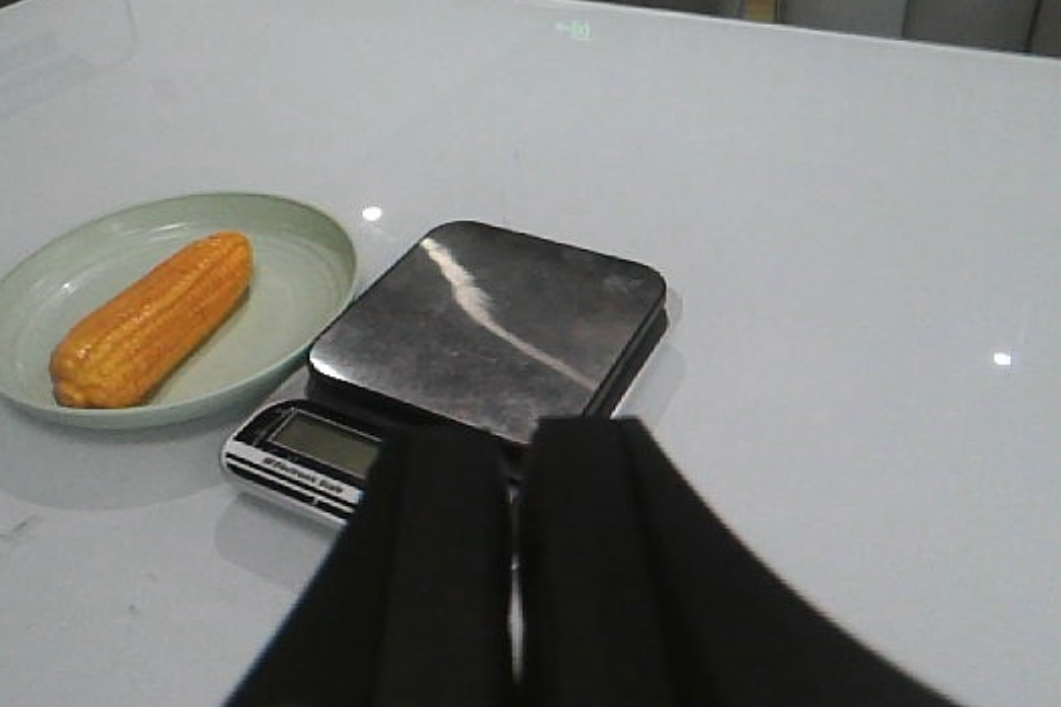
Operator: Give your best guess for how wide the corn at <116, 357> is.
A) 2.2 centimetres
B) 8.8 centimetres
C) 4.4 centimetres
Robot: C)
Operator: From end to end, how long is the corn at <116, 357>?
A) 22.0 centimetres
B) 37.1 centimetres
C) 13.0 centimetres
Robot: C)
